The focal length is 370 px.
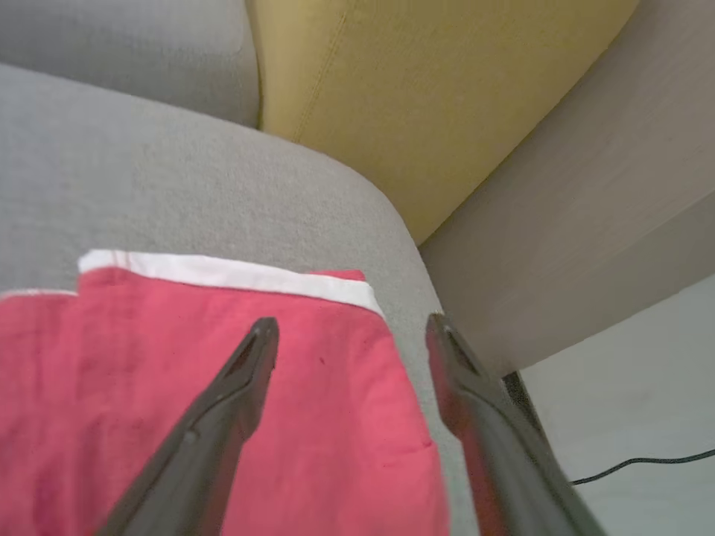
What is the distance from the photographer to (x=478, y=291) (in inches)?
21.31

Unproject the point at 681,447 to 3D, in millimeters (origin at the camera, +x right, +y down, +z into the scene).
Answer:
(480, 265, 519)

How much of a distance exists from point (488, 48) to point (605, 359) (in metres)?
0.540

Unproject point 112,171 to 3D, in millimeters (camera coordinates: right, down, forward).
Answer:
(-142, -56, 211)

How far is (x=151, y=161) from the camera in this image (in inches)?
9.18

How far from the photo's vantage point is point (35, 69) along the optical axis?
33.3cm

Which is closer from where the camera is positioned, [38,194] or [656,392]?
[38,194]

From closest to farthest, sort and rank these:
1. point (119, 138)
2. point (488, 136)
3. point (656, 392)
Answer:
point (119, 138) < point (488, 136) < point (656, 392)

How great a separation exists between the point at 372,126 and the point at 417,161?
0.269 ft

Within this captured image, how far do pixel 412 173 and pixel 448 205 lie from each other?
10.2 cm

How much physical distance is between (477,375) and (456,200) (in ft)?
1.652

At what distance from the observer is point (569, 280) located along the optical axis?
44.3cm

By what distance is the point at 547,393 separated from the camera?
2.309ft

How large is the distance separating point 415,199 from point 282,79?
0.227m

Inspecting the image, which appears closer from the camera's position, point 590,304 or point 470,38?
point 470,38

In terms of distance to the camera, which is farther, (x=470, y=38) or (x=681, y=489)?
(x=681, y=489)

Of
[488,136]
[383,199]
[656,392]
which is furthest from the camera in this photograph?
[656,392]

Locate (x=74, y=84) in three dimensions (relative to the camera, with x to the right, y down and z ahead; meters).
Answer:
(-0.196, -0.127, 0.252)

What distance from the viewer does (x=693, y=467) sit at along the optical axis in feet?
1.651

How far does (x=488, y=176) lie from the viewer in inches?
20.96

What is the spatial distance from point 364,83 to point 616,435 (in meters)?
0.667

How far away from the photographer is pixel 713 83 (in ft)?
1.119

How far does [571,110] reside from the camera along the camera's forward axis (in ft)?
1.483
